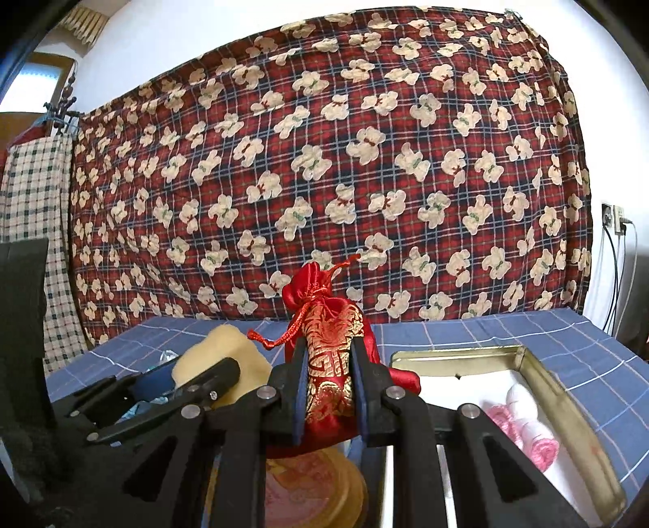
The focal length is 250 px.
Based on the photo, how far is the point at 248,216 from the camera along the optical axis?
467 mm

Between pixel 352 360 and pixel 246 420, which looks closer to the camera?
pixel 246 420

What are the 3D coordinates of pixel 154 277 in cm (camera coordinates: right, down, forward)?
(-47.3, -0.6, 56.3)

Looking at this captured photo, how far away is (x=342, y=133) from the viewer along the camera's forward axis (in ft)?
1.343

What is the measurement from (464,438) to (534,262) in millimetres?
586

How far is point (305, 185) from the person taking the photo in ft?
1.455

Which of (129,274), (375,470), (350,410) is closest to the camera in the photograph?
(350,410)

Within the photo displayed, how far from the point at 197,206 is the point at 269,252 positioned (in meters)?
0.201

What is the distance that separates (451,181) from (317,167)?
0.862 feet

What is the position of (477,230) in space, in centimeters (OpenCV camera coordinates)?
(31.0, -10.3, 44.2)

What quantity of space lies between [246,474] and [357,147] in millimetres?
477

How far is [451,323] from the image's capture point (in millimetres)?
470

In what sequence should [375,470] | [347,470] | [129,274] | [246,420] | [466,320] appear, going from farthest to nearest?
[129,274] → [466,320] → [375,470] → [347,470] → [246,420]

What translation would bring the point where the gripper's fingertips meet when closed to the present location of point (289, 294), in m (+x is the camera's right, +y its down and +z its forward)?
(-0.026, -0.027, 0.030)

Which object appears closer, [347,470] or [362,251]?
[347,470]

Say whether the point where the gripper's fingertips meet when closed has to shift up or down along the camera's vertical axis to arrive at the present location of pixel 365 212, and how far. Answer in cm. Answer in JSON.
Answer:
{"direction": "up", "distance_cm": 16.2}

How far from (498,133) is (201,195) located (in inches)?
26.34

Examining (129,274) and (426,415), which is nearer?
(426,415)

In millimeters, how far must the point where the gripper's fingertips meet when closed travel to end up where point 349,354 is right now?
28

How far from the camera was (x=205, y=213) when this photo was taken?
478 mm

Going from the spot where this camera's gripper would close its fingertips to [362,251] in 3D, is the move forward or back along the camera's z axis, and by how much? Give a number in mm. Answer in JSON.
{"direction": "forward", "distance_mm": 344}

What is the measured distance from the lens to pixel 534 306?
0.451 meters

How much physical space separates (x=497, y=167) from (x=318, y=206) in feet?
1.302

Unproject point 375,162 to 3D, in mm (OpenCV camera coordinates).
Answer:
(89, -218, 423)

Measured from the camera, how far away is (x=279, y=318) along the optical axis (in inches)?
21.10

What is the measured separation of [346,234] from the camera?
46.6cm

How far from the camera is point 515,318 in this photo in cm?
43.4
